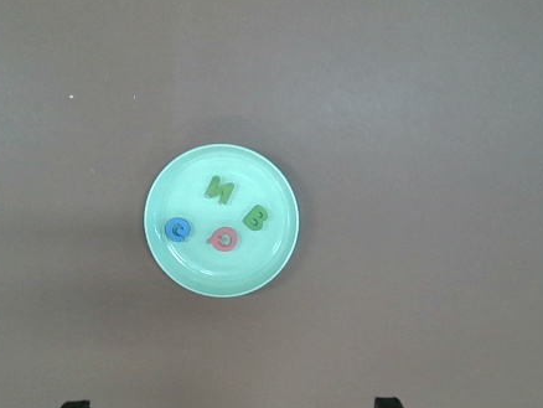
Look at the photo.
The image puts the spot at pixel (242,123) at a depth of 24.7 inches.
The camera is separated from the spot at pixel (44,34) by 24.2 inches.
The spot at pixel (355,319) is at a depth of 25.8 inches.
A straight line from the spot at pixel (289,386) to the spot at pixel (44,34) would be 22.5 inches long.
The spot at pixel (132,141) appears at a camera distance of 24.8 inches.
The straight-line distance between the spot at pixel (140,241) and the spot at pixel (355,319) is 12.3 inches.
